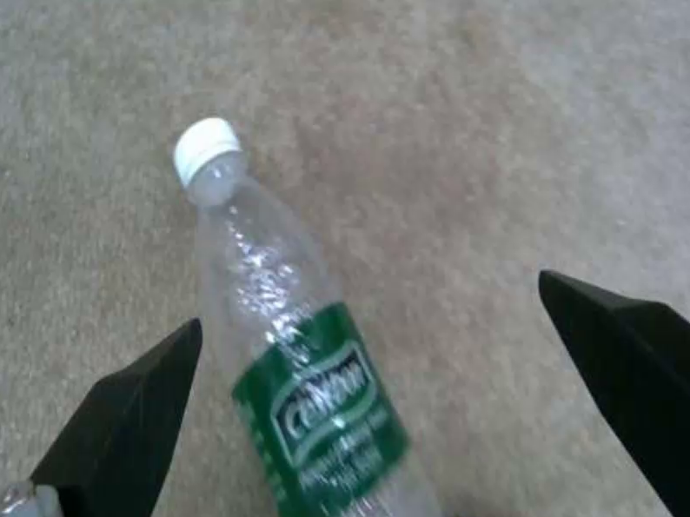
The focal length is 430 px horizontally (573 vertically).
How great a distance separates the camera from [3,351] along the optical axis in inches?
6.97

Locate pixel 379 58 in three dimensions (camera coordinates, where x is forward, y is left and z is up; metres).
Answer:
(0.267, -0.022, 0.095)

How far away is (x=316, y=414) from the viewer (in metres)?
0.15

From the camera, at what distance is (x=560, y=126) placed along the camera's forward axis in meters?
0.29

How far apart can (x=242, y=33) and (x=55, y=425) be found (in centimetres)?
17.6

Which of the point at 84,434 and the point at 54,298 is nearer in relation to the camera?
the point at 84,434

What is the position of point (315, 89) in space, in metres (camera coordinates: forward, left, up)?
(0.249, 0.017, 0.075)

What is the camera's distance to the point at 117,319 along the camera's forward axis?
7.54 inches

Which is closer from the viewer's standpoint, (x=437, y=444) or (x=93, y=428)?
(x=93, y=428)

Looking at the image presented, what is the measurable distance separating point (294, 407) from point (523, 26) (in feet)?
0.90

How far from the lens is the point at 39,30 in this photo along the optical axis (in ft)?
0.70

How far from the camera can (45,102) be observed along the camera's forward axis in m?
0.21

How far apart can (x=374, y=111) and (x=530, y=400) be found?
15.1cm

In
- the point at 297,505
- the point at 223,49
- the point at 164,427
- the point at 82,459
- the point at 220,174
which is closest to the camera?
the point at 82,459

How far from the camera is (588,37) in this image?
32.7cm

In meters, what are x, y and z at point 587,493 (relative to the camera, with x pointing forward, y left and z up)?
(0.232, -0.130, -0.094)

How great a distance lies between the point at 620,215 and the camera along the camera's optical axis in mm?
288

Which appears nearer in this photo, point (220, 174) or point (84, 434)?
point (84, 434)

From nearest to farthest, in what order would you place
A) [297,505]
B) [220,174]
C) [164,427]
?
1. [164,427]
2. [297,505]
3. [220,174]

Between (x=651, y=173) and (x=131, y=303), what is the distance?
34.4 cm

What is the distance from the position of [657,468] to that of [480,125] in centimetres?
21.2

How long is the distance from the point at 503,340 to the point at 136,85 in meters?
0.23

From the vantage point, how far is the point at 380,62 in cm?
26.7
